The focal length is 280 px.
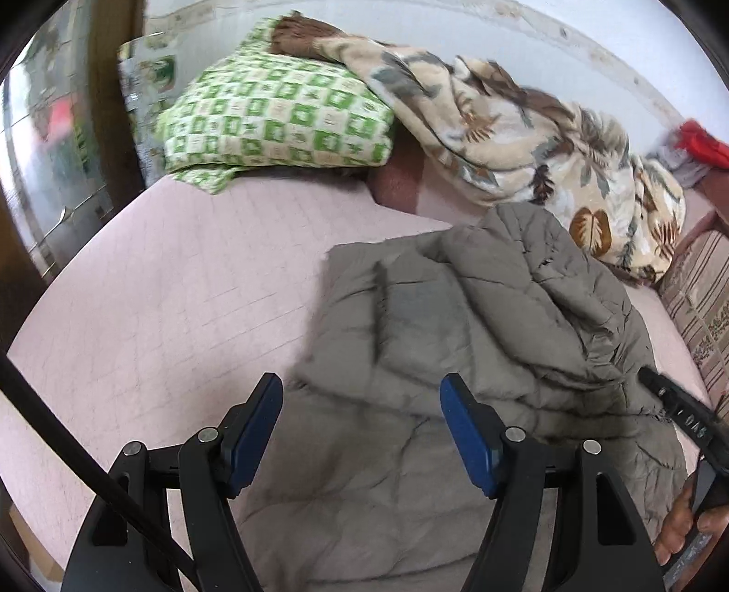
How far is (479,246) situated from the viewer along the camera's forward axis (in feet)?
0.839

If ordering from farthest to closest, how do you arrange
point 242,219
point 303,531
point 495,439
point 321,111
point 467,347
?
1. point 242,219
2. point 321,111
3. point 467,347
4. point 303,531
5. point 495,439

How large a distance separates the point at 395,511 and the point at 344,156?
1.557ft

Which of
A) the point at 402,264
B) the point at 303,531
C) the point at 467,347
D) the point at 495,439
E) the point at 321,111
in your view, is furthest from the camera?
the point at 321,111

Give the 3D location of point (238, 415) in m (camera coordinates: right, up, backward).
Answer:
(-0.041, -0.039, -0.080)

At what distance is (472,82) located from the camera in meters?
0.483

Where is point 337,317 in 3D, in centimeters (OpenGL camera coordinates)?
(-2.3, -1.8, -24.0)

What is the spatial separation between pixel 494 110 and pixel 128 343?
726 mm

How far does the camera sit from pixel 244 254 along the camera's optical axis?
0.365 meters

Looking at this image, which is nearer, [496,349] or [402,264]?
[496,349]

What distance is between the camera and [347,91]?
14.65 inches

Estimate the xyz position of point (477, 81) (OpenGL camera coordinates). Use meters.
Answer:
(0.267, 0.507, -0.484)

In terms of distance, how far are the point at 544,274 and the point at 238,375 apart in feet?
1.041

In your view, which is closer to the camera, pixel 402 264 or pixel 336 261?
pixel 402 264

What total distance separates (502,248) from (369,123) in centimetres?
28.3

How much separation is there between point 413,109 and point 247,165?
0.331m

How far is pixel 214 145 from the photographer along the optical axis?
43.3 centimetres

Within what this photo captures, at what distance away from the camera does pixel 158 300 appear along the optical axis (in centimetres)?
28.9

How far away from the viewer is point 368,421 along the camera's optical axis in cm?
19.8

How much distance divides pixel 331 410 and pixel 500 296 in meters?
0.166

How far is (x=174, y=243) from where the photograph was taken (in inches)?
14.49

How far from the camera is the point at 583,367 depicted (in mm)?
176
